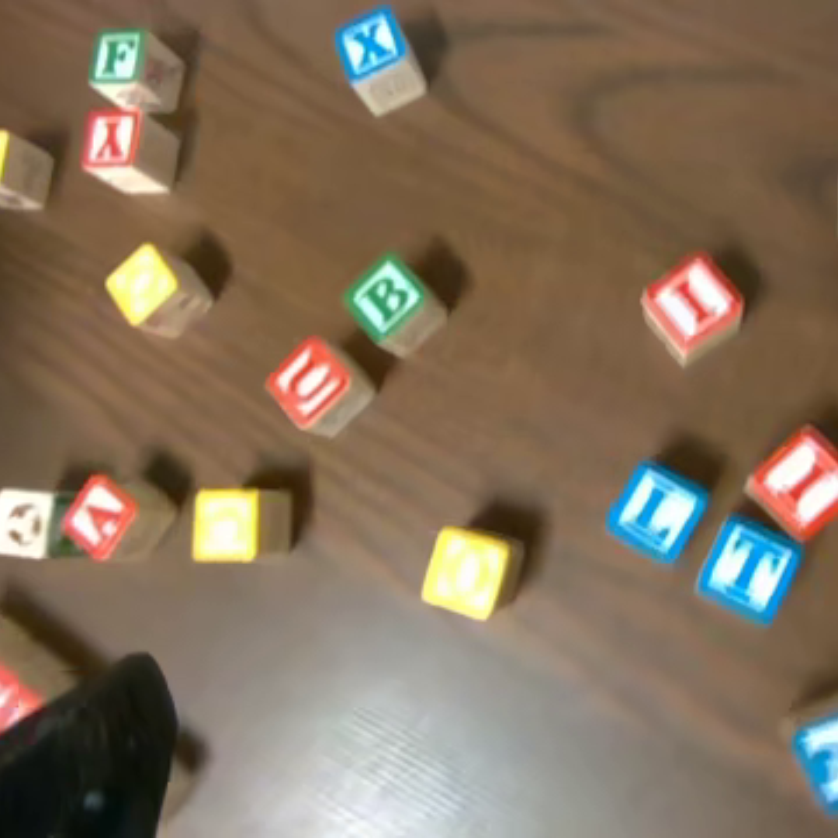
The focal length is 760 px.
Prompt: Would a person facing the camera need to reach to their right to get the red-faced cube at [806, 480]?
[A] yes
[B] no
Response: [B]

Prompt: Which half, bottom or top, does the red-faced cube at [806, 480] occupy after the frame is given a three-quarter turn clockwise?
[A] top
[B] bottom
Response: [A]

